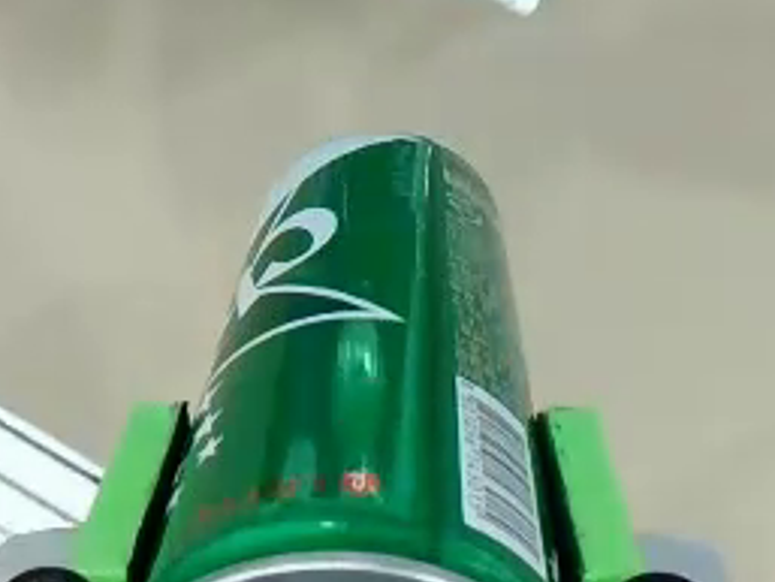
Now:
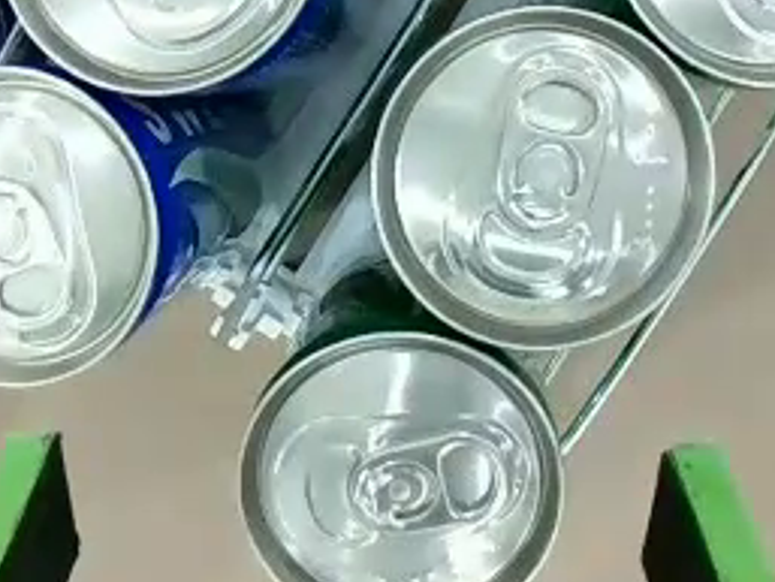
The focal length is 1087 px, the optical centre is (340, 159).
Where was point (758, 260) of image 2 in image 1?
out of view
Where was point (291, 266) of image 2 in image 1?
out of view
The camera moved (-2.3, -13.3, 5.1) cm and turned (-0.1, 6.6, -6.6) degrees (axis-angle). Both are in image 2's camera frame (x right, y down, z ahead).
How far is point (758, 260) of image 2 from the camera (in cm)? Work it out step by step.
Match in image 1: out of view, so can't triangulate
Estimated depth: about 29.7 cm
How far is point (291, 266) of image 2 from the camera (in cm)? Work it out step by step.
Match in image 1: out of view, so can't triangulate
Estimated depth: about 30.4 cm
